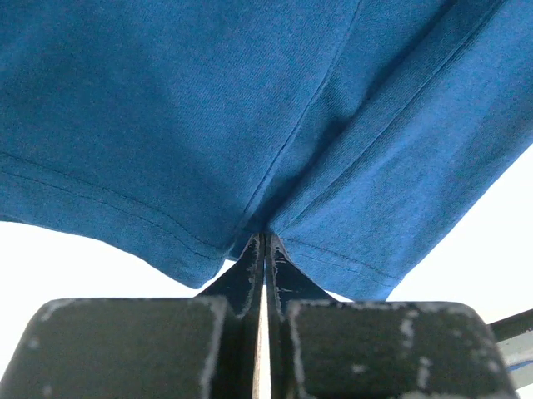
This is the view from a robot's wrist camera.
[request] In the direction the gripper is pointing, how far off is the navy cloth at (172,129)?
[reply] 1.7 cm.
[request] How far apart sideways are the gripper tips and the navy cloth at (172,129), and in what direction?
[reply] Left 3.4 cm.
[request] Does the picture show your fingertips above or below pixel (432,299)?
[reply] Above.
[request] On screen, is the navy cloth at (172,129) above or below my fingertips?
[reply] Above.
